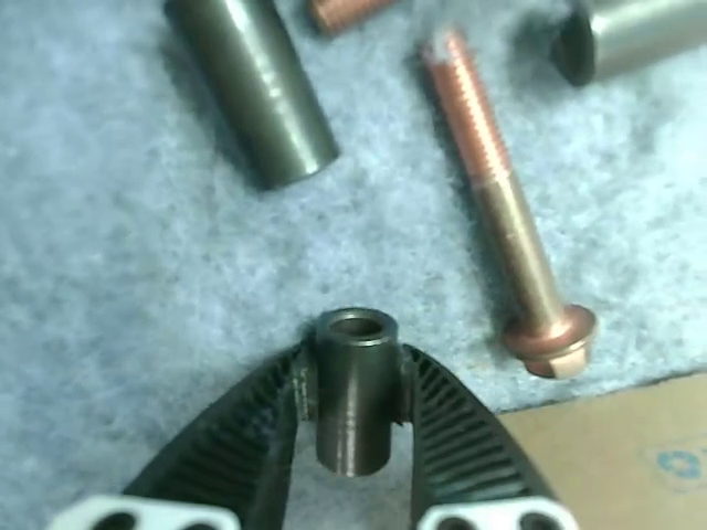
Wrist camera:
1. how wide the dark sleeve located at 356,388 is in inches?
0.7
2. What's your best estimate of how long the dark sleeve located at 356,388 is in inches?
1.4
